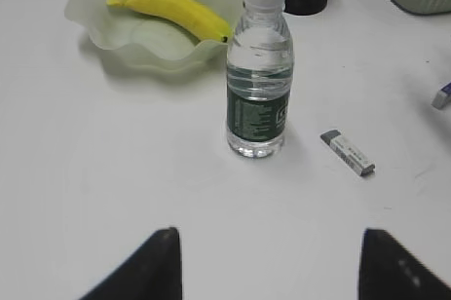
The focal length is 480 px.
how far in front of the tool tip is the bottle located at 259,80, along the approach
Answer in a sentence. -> Ignoring sideways offset, the bottle located at 259,80 is ahead of the fingertips along the gripper's axis by 11.4 inches.
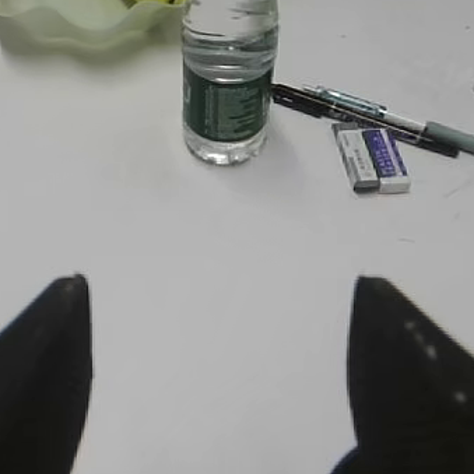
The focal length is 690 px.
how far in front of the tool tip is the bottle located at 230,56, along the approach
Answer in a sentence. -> Ignoring sideways offset, the bottle located at 230,56 is ahead of the fingertips along the gripper's axis by 11.3 inches.
